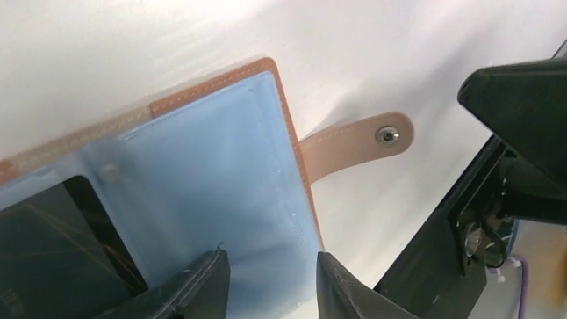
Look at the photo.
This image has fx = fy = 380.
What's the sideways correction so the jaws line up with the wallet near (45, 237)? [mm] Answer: Left: 62 millimetres.
